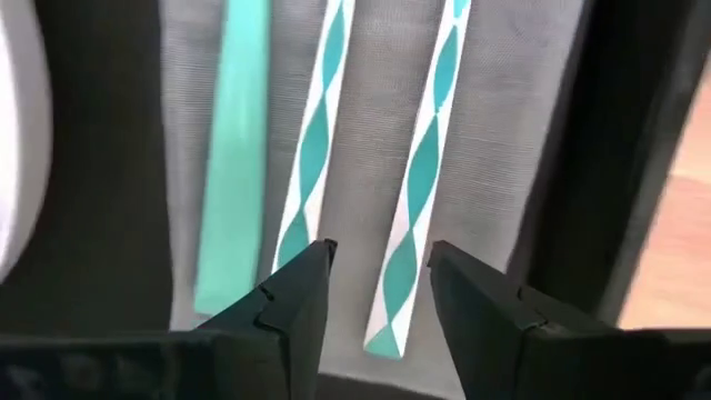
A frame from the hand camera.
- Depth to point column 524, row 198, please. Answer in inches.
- About 4.3 inches
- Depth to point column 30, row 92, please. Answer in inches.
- About 4.3 inches
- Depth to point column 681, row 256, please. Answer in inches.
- About 4.6 inches
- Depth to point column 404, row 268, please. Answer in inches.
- About 4.6 inches
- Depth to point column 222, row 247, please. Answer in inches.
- About 4.6 inches
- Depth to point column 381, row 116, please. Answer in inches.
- About 4.2 inches
